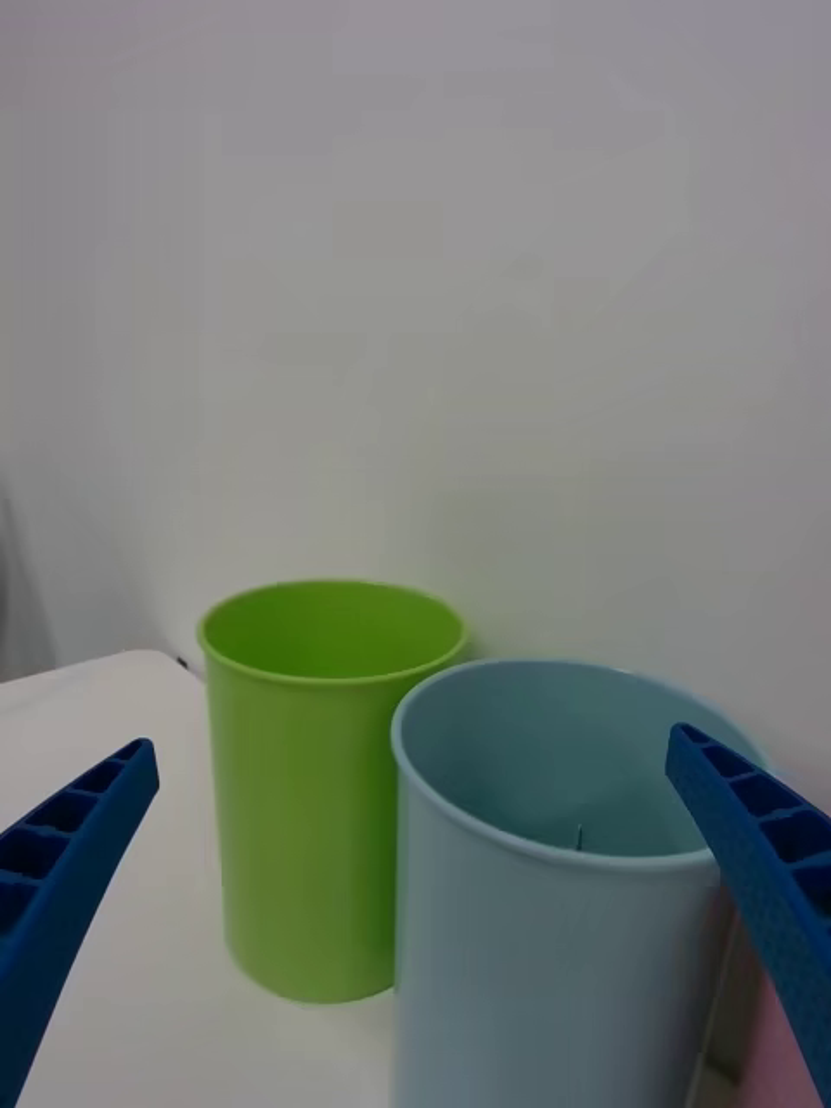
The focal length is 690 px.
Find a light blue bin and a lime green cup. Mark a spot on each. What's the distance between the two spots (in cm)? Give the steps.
Light blue bin: at (509, 959), depth: about 25.5 cm
Lime green cup: at (302, 705), depth: about 34.7 cm
Gap in the image plane: about 12.0 cm
Depth gap = 34.7 - 25.5 = 9.2 cm
Straight-line distance = sqrt(gap in the image plane^2 + depth gap^2) = sqrt(12.0^2 + 9.2^2) = 15.1 cm
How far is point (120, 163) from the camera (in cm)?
72.5
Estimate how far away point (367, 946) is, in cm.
40.5
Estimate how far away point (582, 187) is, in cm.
35.1
